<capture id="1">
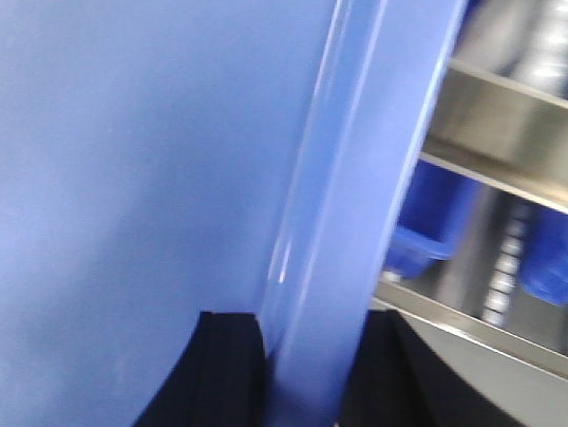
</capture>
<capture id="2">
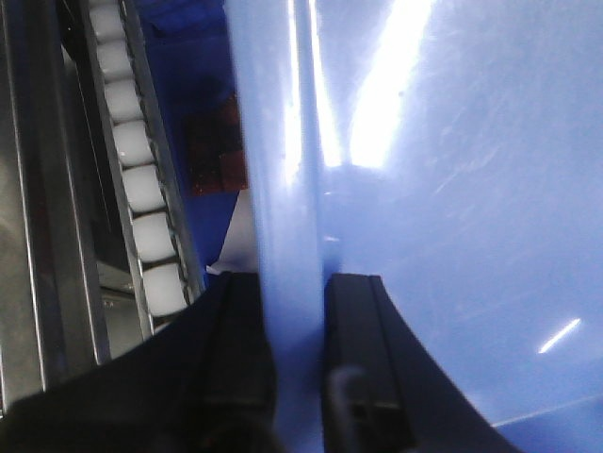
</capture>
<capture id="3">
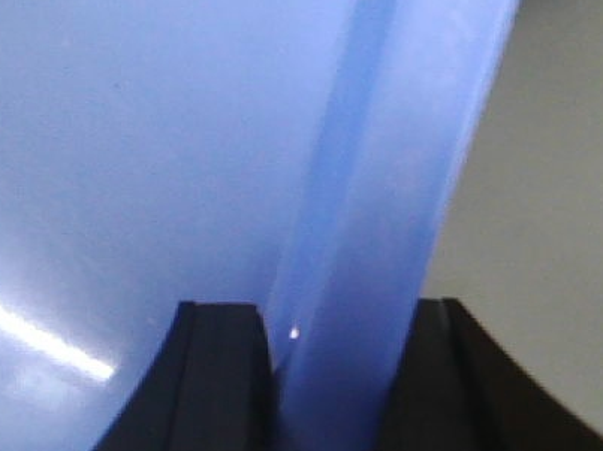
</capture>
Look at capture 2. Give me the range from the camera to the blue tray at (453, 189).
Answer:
around 14.8 centimetres
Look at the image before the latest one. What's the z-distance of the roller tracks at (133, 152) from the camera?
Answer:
around 32.9 centimetres
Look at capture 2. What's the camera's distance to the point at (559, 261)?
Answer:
around 16.8 centimetres
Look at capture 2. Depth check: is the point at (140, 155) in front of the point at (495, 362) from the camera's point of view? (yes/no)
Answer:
no
